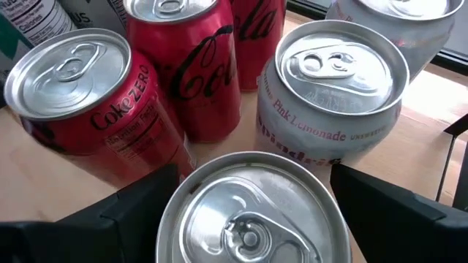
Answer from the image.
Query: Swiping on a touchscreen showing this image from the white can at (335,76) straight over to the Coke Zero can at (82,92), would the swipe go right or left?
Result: Left.
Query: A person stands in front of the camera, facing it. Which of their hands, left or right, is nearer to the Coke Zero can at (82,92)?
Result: Right.
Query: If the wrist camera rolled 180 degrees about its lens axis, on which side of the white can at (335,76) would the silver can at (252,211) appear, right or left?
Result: Right.
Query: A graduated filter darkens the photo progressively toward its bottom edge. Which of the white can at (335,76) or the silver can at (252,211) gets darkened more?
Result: The silver can.
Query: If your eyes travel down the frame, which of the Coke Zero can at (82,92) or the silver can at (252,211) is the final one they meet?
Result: The silver can.
